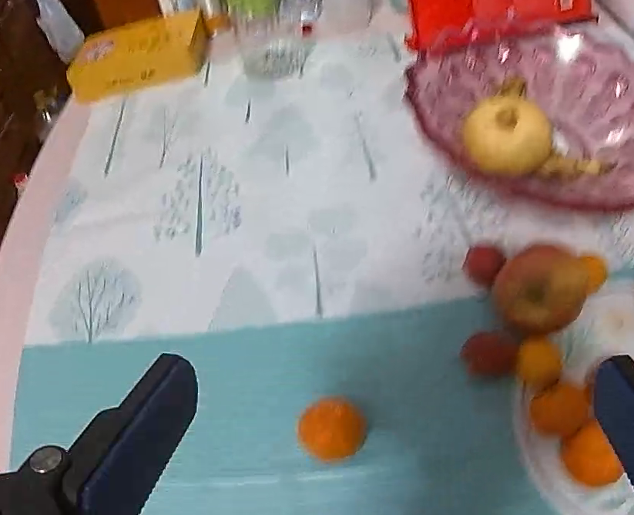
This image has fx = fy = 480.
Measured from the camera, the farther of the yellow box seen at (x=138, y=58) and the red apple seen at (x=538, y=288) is the yellow box.
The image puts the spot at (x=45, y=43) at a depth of 146.8 cm.
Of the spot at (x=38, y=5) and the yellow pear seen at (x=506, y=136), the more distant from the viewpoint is the spot at (x=38, y=5).
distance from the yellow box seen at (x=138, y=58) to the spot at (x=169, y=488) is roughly 48.4 cm
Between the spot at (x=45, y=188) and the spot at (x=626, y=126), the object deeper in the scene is the spot at (x=45, y=188).
